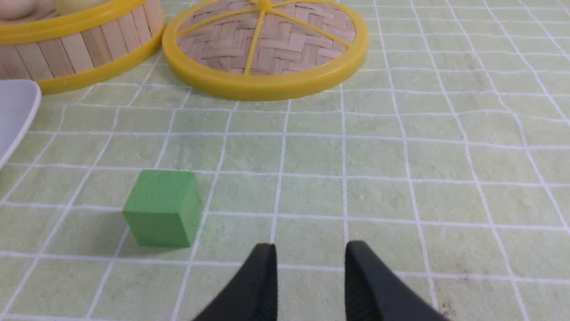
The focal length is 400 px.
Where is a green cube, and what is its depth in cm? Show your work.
Location: (163, 206)
Edges: (124, 206), (202, 210)
Size in the image = sqrt((202 - 124)**2 + (210 - 206)**2) = 78 px
True size ~ 5.0 cm
Depth = focal length * true size / size in the image = 400 * 5.0 / 78 = 25.6 cm
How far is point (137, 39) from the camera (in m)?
0.411
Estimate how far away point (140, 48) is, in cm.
41.8
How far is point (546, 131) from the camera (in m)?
0.335
